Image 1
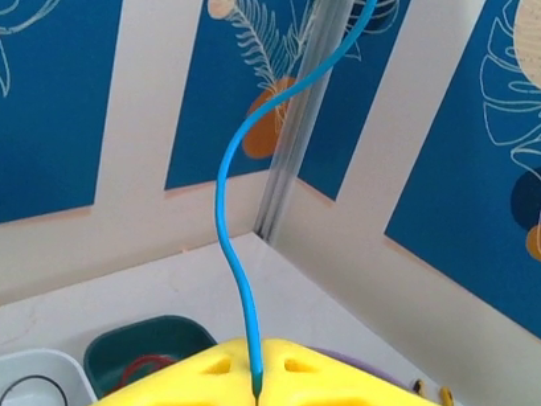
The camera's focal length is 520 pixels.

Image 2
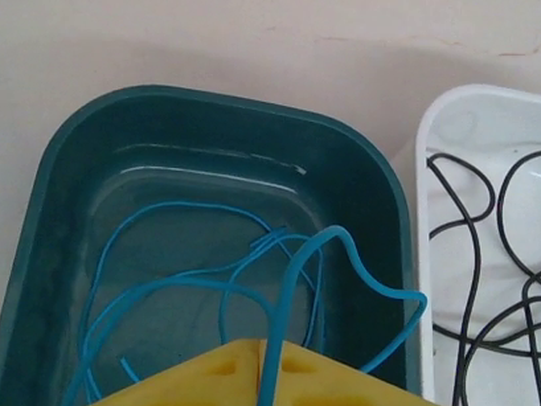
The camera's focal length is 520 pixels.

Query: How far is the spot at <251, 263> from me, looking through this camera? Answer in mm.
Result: 281
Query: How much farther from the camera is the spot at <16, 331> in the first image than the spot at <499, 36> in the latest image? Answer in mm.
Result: 292
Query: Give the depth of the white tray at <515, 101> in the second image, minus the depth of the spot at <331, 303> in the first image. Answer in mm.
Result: -630
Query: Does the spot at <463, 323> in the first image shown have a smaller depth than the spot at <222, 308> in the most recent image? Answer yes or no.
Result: No
